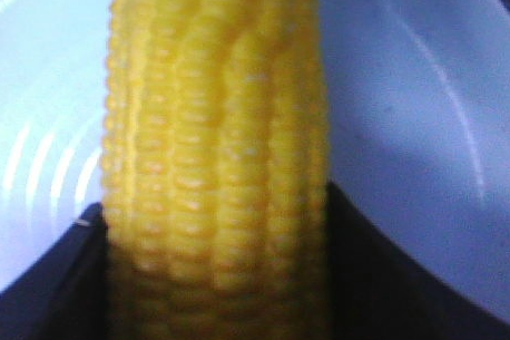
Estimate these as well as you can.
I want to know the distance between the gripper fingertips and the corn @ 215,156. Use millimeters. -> 29
